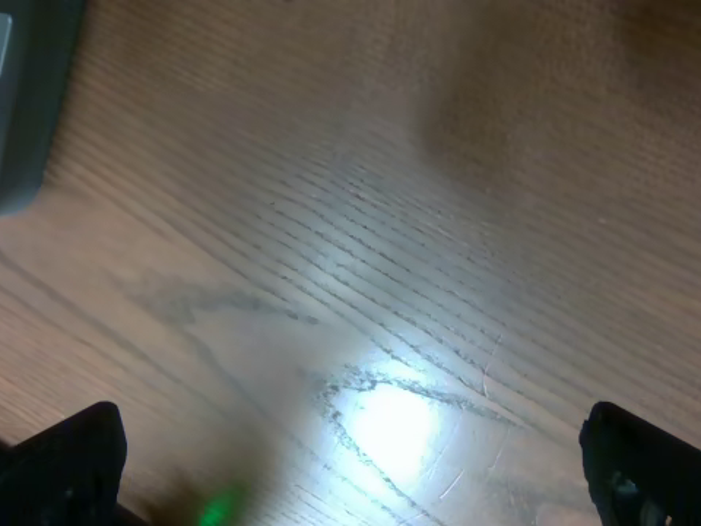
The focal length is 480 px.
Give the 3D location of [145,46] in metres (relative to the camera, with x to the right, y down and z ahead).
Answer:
(-0.095, -0.100, 0.218)

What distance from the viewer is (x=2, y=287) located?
0.937 feet

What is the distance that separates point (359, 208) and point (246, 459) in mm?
164

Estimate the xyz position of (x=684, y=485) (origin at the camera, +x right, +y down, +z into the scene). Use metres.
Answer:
(0.046, 0.031, 0.065)

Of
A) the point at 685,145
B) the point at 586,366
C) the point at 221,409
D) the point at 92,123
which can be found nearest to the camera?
the point at 685,145

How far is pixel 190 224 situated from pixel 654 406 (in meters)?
0.230

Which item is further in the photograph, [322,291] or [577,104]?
[322,291]

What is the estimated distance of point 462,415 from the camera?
228 millimetres

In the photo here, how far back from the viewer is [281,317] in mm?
240

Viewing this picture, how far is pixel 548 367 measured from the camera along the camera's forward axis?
0.211 metres

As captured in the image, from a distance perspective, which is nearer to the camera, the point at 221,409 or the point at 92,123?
the point at 92,123

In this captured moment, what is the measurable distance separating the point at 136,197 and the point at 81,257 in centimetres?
5.5

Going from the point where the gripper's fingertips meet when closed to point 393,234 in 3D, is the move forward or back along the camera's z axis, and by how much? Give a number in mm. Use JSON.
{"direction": "forward", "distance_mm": 117}

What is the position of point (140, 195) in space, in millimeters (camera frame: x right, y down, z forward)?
(-107, -35, 241)

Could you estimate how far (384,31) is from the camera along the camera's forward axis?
7.45 inches

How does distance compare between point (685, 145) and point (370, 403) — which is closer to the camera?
point (685, 145)

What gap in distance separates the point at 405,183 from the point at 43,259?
0.214 meters

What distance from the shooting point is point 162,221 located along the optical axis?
24.2 cm

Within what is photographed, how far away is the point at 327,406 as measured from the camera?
24.7 cm

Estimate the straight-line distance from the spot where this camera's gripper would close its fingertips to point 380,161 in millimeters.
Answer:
135

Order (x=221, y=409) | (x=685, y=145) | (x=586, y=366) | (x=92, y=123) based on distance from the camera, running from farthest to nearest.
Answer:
1. (x=221, y=409)
2. (x=92, y=123)
3. (x=586, y=366)
4. (x=685, y=145)

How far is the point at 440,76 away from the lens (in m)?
0.189

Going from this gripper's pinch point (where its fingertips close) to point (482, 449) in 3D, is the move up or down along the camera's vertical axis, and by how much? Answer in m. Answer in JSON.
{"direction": "down", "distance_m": 0.057}

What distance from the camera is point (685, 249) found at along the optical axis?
0.183m

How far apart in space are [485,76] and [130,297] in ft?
0.694

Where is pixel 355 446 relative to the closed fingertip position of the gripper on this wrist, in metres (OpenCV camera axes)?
(0.004, 0.063, 0.155)

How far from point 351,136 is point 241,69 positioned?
5.8 centimetres
